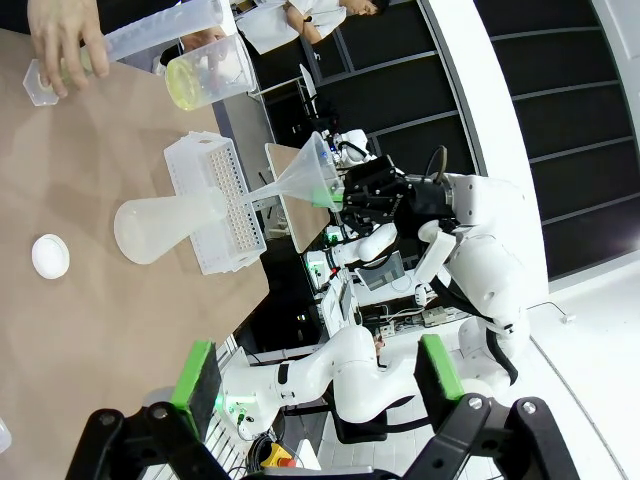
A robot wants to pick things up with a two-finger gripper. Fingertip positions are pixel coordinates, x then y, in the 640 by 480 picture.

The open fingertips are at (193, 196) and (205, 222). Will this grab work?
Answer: No

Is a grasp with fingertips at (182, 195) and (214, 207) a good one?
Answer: Yes

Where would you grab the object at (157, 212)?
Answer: [[194, 185], [208, 234]]

